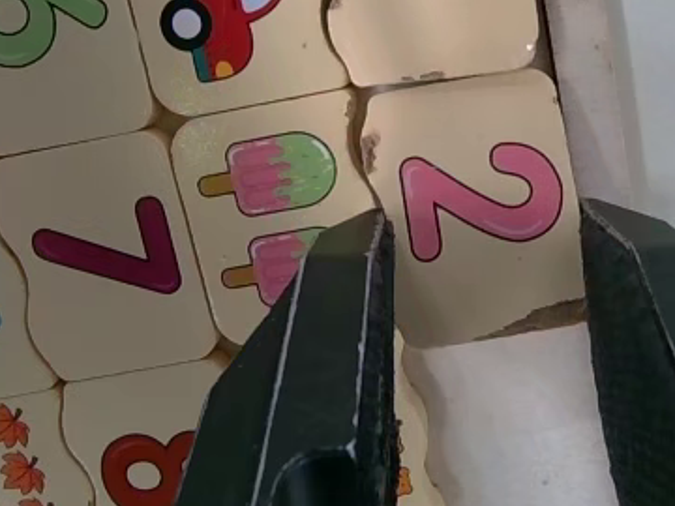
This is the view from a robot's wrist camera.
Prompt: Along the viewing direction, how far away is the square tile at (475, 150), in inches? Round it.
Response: 4in

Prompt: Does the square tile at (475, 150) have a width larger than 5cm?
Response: no

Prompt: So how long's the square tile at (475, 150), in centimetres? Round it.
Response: 4cm

